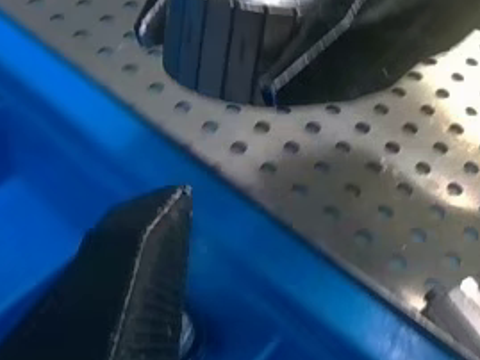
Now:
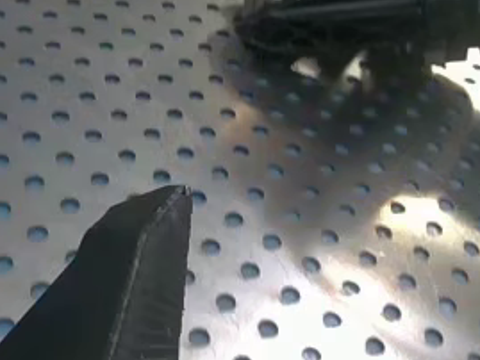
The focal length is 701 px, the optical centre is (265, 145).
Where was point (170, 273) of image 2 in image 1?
on the gripper
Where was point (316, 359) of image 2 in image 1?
[363, 134]
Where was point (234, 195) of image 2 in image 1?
hidden
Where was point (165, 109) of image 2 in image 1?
out of view
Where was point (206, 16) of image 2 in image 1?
out of view
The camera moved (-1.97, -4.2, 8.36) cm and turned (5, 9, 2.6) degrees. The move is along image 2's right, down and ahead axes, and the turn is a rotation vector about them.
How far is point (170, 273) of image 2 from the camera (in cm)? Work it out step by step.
Same point in image 1: it moves with the camera, so can't triangulate
Estimated depth ≈ 9.2 cm
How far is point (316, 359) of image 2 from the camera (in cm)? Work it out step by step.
Same point in image 1: (363, 134)
Lens distortion: small
Corrected for the turn = (363, 134) rotated by (-5, -9, -2.6) degrees = (253, 193)
Parallax in y = 193 - 359 = -166 px
Pixels from centre = 193 - 145 = 48 px
Depth = (focal length * move down - pixels from centre * move ahead) / parallax = (701 * (-4.2) - 48 * 8.36) / (-166) = (-2944.2 - 401.28) / (-166) = -3345.48 / (-166) = 20.2 cm
